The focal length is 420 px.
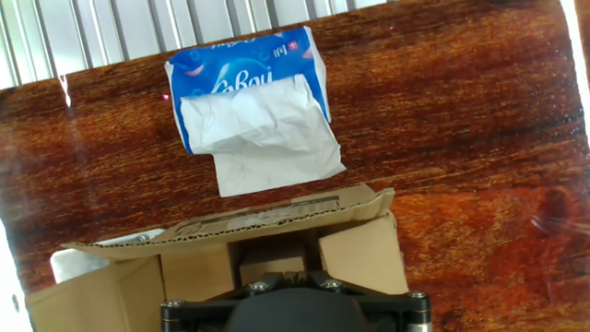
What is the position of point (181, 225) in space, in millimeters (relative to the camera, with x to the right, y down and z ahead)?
(-117, 53, 415)

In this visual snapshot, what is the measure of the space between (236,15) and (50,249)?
0.323 m

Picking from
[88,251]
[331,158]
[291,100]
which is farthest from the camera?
[331,158]

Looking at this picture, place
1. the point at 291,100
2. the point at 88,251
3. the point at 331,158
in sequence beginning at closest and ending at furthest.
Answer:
the point at 88,251
the point at 291,100
the point at 331,158

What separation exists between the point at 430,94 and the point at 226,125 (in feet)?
0.689

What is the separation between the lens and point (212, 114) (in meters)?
0.390

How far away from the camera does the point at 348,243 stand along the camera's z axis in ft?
0.945

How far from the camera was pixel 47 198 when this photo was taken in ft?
1.484

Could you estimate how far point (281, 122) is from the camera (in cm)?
38.8

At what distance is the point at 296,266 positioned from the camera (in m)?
0.384

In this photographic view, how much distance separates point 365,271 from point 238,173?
19.8 cm

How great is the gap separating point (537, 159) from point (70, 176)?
492mm

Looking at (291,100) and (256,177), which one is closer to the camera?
(291,100)

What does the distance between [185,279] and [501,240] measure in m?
0.321

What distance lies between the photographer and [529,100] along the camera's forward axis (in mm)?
427

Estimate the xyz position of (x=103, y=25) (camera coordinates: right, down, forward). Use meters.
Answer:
(-0.204, -0.153, 0.438)

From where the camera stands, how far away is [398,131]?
0.434 meters

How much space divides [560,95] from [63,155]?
0.523 m

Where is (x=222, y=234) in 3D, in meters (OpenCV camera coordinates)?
(-0.045, 0.037, 0.248)

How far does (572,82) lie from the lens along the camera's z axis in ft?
1.391

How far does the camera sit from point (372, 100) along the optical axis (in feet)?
1.418

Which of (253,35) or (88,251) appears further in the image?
(253,35)

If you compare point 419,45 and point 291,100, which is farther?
point 419,45
